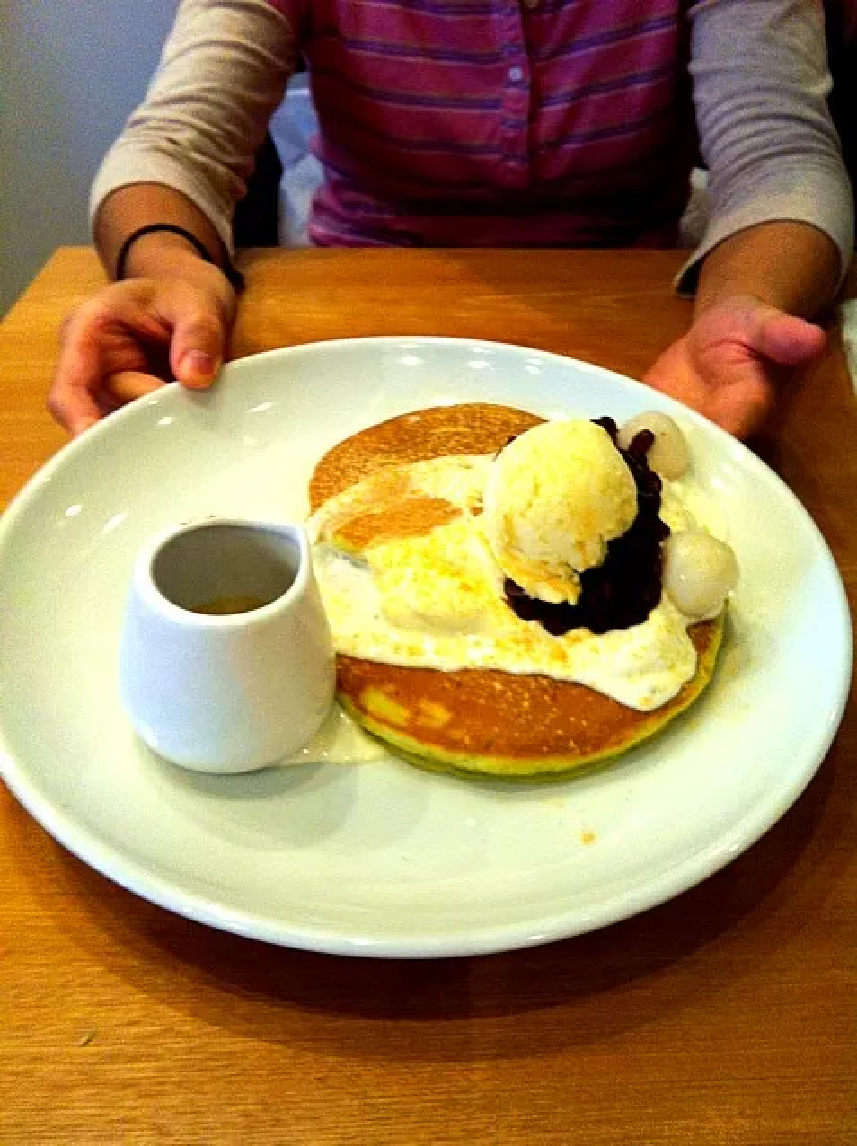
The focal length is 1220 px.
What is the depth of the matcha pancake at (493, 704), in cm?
36.7
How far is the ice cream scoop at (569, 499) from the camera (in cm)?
38.4
